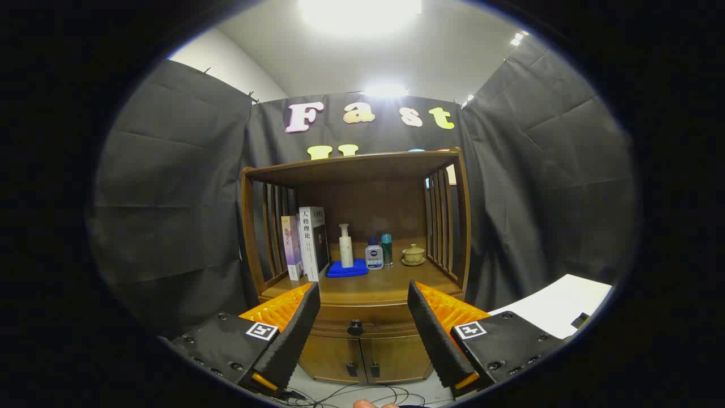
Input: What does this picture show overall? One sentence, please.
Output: A fisheye view shows a gripper in front of a wooden cabinet with books, bottles and a small pot on its shelf, with dark curtains and colourful letters behind it.
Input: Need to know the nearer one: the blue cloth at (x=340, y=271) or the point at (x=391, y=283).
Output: point at (x=391, y=283)
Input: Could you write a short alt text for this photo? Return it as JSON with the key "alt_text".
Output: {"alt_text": "A wooden cabinet holding books, bottles and a small lidded pot, seen between two dark gripper jaws with orange parts"}
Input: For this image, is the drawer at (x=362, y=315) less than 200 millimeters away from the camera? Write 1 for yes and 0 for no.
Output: 0
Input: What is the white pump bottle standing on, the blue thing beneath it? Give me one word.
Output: Cloth
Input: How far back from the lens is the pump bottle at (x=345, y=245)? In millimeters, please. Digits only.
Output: 630
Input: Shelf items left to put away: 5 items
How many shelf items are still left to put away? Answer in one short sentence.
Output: There are 5 items left to put away.
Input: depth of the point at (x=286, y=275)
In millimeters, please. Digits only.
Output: 560
